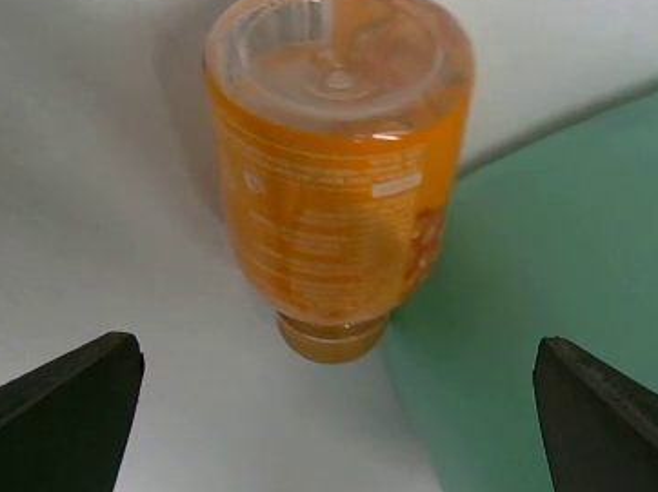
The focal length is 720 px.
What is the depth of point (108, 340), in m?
0.140
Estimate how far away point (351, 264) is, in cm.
18.0
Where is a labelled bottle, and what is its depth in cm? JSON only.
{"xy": [338, 73], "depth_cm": 16.7}
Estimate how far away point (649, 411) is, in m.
0.099
